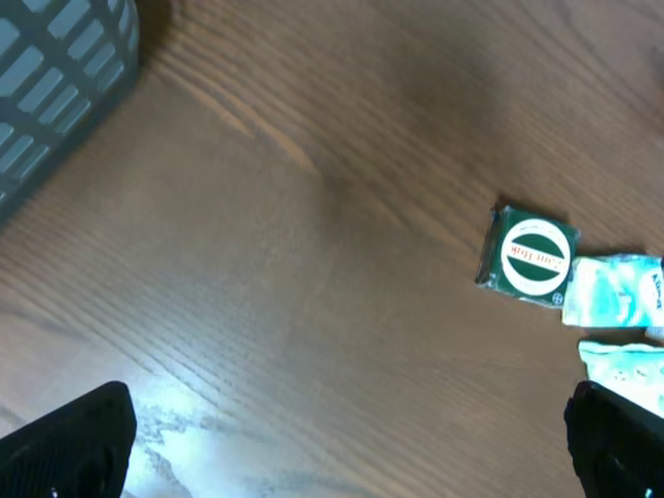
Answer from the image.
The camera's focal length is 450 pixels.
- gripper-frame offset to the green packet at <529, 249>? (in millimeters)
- 134 millimeters to the right, 73 millimeters down, 226 millimeters forward
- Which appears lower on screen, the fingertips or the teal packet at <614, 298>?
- the fingertips
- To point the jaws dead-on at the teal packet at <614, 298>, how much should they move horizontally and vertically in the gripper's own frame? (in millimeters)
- 200 millimeters to the right, 106 millimeters down
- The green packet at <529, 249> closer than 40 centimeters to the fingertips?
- yes
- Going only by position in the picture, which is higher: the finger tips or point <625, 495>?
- the finger tips
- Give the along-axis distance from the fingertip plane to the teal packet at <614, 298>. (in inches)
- 8.4 inches
